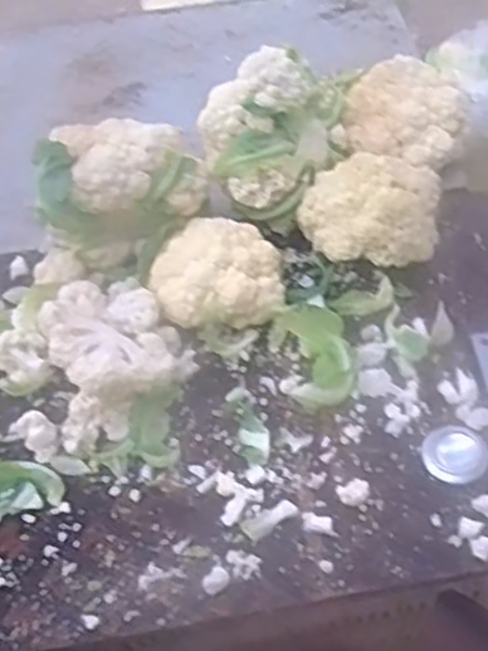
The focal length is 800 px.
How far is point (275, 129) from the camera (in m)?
0.845
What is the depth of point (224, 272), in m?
0.823
